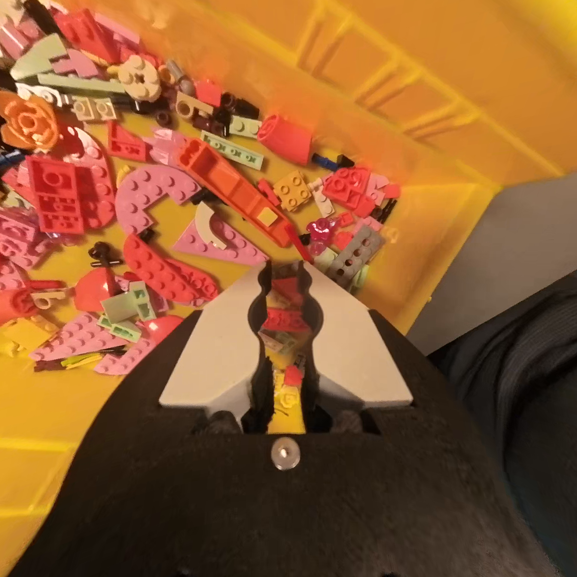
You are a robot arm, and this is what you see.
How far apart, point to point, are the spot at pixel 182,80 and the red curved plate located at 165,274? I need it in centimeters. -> 9.3 centimeters.
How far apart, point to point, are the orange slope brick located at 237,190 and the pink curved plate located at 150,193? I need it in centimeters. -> 4.5 centimeters.
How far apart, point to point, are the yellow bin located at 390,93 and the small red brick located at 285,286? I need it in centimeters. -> 10.9 centimeters.
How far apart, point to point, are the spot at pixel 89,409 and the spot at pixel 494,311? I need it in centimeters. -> 31.0 centimeters.
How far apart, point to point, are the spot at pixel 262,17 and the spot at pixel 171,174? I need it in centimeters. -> 7.9 centimeters.
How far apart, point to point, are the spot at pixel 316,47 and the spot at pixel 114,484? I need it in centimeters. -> 12.0 centimeters.
